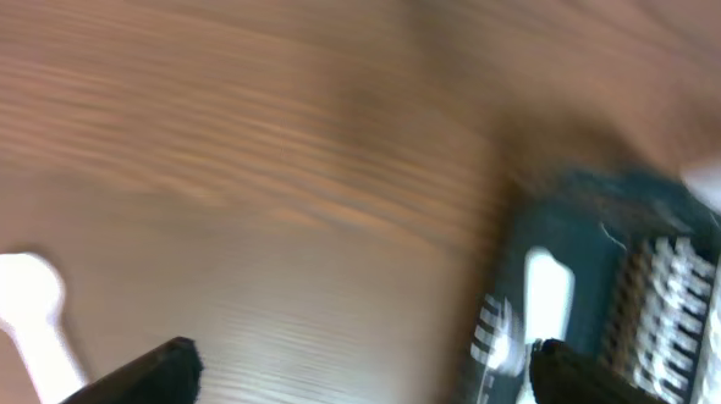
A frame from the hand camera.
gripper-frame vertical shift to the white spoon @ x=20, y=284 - down by 10.1 cm
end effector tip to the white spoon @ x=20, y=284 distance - 32.6 cm
